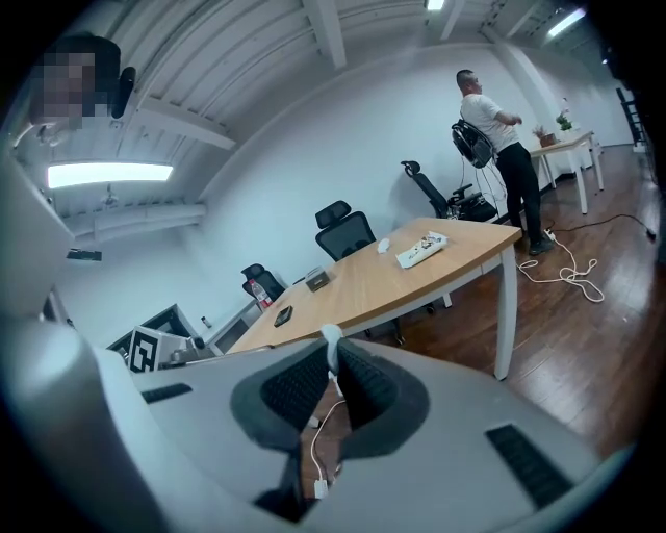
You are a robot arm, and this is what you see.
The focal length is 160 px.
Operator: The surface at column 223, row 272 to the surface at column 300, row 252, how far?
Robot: ~5.0 feet
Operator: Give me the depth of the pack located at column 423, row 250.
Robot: ~1.5 feet
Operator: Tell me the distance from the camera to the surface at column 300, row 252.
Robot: ~6.8 feet
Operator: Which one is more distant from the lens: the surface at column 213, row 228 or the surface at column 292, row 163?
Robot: the surface at column 213, row 228
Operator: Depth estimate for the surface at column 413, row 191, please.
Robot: ~5.3 feet
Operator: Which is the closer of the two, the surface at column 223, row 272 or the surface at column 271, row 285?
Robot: the surface at column 271, row 285
